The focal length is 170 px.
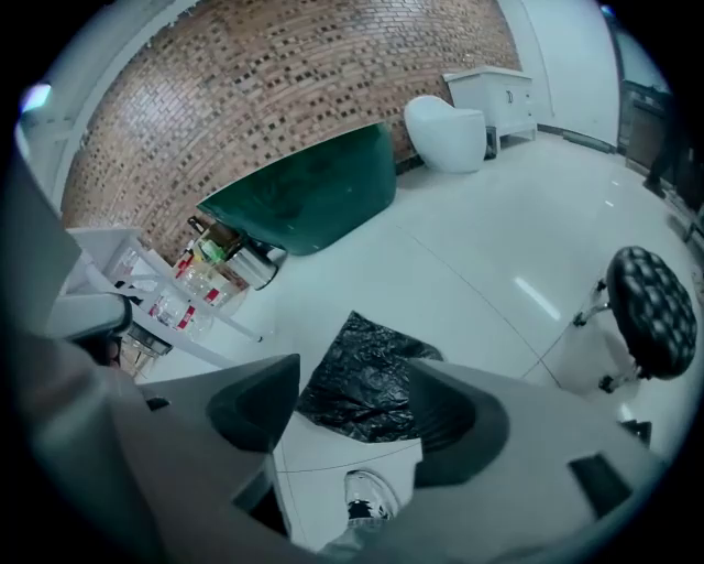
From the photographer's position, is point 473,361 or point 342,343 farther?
point 342,343

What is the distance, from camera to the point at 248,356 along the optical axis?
0.705 m

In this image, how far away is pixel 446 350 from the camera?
1.324ft

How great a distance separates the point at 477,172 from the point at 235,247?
1.811 m

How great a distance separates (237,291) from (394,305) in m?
1.265

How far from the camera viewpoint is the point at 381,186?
0.929 metres

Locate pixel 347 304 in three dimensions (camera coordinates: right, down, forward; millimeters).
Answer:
(-28, 101, 666)

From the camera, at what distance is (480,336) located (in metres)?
0.383

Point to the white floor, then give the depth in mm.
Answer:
(462, 255), 581 mm

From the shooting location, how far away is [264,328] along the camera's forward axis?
2.583 ft

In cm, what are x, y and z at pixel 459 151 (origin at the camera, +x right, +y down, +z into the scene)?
(73.2, -89.3, 87.1)

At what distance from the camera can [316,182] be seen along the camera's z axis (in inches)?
29.19

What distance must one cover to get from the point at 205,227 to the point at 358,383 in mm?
1671

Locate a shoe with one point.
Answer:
(363, 497)

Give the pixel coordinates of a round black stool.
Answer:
(649, 303)

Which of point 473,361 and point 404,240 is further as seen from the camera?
point 404,240

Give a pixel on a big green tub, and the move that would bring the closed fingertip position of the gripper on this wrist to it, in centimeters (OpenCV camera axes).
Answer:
(314, 199), offset (-19.9, -46.4, 69.0)

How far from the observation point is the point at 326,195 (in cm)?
80.9

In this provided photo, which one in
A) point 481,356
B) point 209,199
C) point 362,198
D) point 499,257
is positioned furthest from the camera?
point 362,198

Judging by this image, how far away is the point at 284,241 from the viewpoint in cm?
94.0

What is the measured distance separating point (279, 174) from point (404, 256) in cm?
67.6

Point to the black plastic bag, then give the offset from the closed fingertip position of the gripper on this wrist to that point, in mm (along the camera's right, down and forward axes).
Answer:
(369, 369), offset (50, 204, 333)
